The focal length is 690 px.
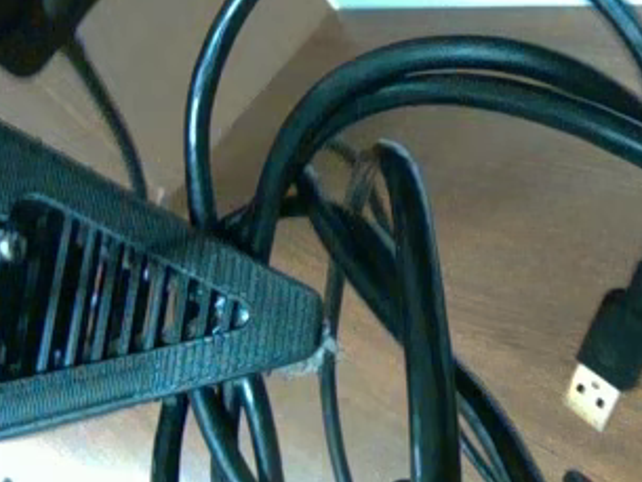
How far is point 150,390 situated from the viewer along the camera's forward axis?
147mm

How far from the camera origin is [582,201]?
0.592m

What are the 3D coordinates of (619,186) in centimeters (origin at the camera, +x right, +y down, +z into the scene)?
(26.6, -5.0, 57.5)

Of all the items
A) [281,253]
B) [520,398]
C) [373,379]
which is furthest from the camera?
[281,253]

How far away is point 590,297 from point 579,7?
1.349ft

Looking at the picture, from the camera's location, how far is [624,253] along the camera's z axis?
53.0 cm

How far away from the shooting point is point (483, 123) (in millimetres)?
745

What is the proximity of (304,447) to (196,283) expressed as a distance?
1.611 feet

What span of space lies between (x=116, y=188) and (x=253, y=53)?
96.5 cm

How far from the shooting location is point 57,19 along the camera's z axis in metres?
0.189

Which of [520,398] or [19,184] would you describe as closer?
[19,184]

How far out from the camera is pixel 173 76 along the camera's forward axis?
40.10 inches

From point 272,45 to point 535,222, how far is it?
0.615 m

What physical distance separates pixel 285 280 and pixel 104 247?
37 millimetres

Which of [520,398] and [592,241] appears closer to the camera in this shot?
[520,398]

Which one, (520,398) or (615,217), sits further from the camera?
(615,217)

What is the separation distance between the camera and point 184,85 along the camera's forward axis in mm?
1028

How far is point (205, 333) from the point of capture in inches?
6.03

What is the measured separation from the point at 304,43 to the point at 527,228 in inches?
24.67

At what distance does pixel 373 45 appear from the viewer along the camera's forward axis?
99.4 centimetres

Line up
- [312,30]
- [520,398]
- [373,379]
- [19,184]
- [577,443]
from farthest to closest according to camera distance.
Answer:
[312,30] → [373,379] → [520,398] → [577,443] → [19,184]

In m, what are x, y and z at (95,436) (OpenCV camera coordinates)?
(-0.243, 0.218, 0.806)

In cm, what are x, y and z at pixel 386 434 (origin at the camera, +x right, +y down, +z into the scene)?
(5.6, 16.2, 56.6)
